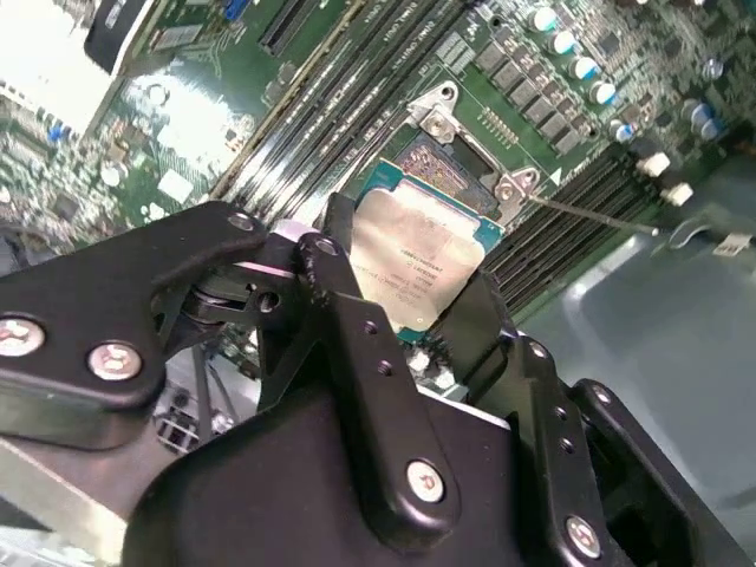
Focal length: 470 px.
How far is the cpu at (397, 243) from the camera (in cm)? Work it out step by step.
Physical size ≈ 4.1 cm
Opposite edges: (353, 216), (463, 285)
Size in the image = √((463 - 353)² + (285 - 216)²) = 130 px
Distance from the camera = focal length × physical size / size in the image = 470 × 4.1 / 130 = 14.8 cm
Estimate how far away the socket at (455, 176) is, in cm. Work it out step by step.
Physical size ≈ 5.1 cm
Opposite edges: (405, 146), (496, 201)
Size in the image = √((496 - 405)² + (201 - 146)²) = 106 px
Distance from the camera = focal length × physical size / size in the image = 470 × 5.1 / 106 = 22.6 cm
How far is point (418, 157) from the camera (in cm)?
21.4
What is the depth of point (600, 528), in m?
0.071
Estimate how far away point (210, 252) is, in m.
0.091
